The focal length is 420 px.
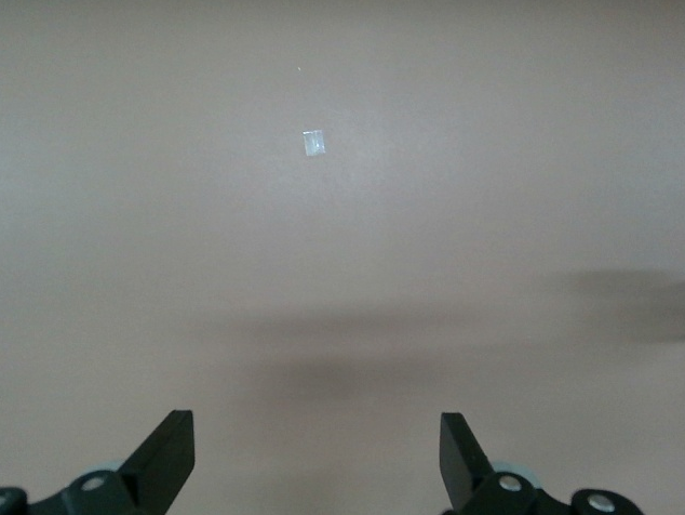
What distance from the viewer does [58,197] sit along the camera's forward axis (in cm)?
54.9

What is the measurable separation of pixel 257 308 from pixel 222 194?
15.7 centimetres

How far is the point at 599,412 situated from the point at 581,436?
1.61 inches

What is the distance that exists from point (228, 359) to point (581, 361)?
48.0cm

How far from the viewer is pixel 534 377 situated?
564 mm

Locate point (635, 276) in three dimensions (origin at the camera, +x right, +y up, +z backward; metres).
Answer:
(0.387, -0.025, -0.545)

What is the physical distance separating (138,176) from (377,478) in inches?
20.63

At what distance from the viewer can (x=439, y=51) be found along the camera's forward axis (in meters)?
0.518

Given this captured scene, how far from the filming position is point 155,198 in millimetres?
547

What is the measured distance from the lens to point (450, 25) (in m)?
0.514

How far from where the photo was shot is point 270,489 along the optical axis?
0.591 m

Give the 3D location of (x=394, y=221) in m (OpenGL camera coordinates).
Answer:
(0.068, 0.047, -0.544)

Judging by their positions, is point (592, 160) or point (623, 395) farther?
point (623, 395)

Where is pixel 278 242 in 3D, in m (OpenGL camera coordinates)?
(-0.084, 0.019, -0.550)

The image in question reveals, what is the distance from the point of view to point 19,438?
1.934 ft

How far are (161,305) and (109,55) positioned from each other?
32.4cm

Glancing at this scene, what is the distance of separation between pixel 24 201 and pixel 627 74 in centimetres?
79.0

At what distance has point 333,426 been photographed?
1.896 feet

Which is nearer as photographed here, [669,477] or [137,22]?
[137,22]

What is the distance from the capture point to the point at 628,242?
0.540 metres

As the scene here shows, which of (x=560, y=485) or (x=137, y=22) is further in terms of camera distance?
(x=560, y=485)
